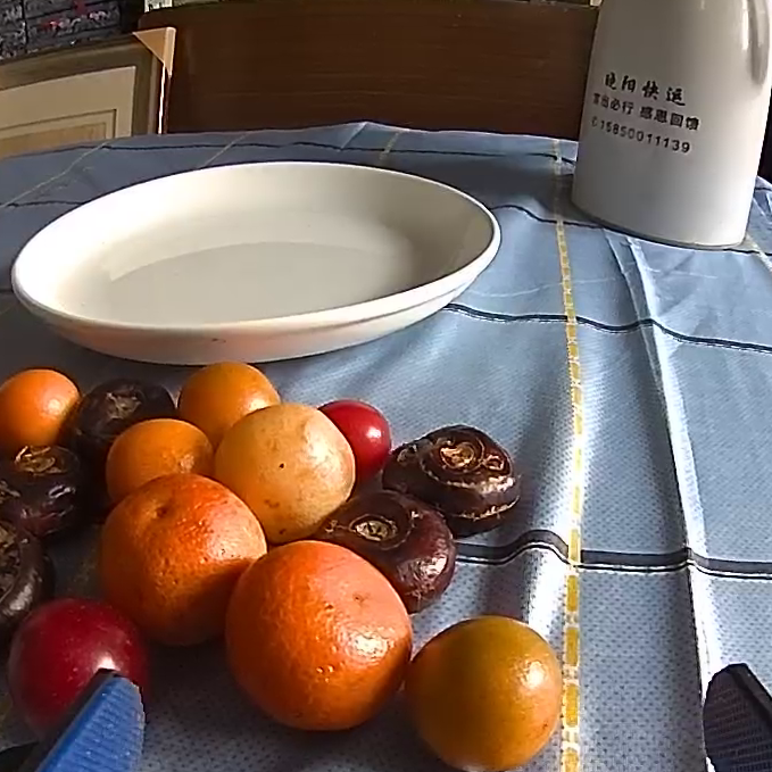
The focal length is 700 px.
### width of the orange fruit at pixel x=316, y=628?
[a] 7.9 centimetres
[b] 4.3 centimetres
[b]

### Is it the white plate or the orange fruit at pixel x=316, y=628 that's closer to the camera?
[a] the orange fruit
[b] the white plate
[a]

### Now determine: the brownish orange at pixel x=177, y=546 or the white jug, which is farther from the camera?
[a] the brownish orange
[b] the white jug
[b]

